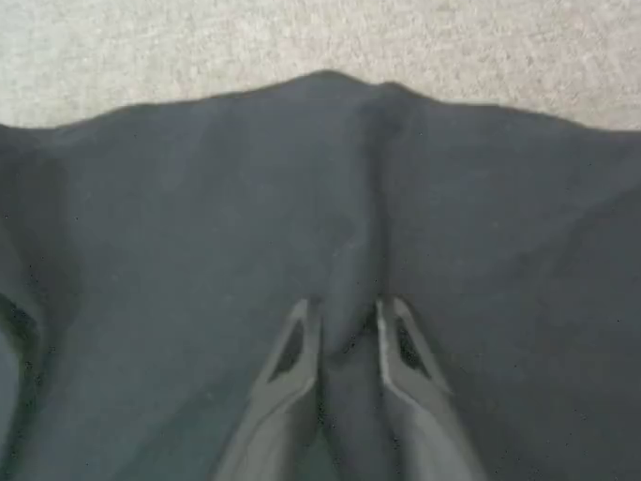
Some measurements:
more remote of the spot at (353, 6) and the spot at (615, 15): The spot at (353, 6).
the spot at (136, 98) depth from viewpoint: 6.0 inches.
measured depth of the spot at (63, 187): 5.4 inches.
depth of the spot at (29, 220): 5.2 inches.
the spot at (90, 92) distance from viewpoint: 6.2 inches.
